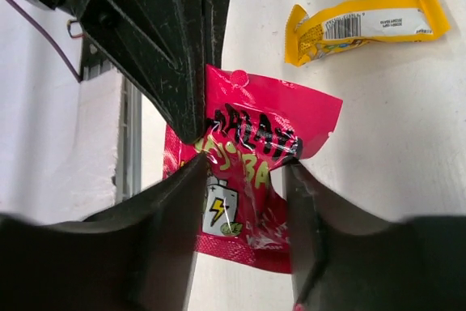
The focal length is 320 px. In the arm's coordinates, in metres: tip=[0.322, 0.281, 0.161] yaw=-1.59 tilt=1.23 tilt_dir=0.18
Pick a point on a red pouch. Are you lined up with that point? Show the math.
Red pouch: pixel (267, 121)
Spot straight below the gripper: (245, 161)
Error right in the image ≈ 0.018 m
Error up in the image ≈ 0.013 m
Image right, in the arm's axes = (cos(yaw), sin(yaw)) = (cos(-1.59), sin(-1.59)) = (-0.019, -1.000)
Image up, in the arm's axes = (-sin(yaw), cos(yaw)) = (1.000, -0.019)
Move = error right * image right + error up * image up = 0.018 * (-0.019, -1.000) + 0.013 * (1.000, -0.019) = (0.013, -0.018) m
Goal = tip + move = (0.322, 0.281) + (0.013, -0.018) = (0.335, 0.263) m
Distance to move = sqrt(0.013^2 + (-0.018)^2) = 0.022 m
Lined up (within 0.02 m)? 0.022 >= 0.02, so no
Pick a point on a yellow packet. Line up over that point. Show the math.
Yellow packet: pixel (405, 12)
Spot straight below the gripper: (245, 161)
Error right in the image ≈ 0.077 m
Error up in the image ≈ 0.127 m
Image right, in the arm's axes = (cos(yaw), sin(yaw)) = (cos(-1.59), sin(-1.59)) = (-0.019, -1.000)
Image up, in the arm's axes = (-sin(yaw), cos(yaw)) = (1.000, -0.019)
Move = error right * image right + error up * image up = 0.077 * (-0.019, -1.000) + 0.127 * (1.000, -0.019) = (0.126, -0.079) m
Goal = tip + move = (0.322, 0.281) + (0.126, -0.079) = (0.448, 0.202) m
Distance to move = sqrt(0.126^2 + (-0.079)^2) = 0.149 m
Lined up already (within 0.02 m)? 0.149 >= 0.02, so no
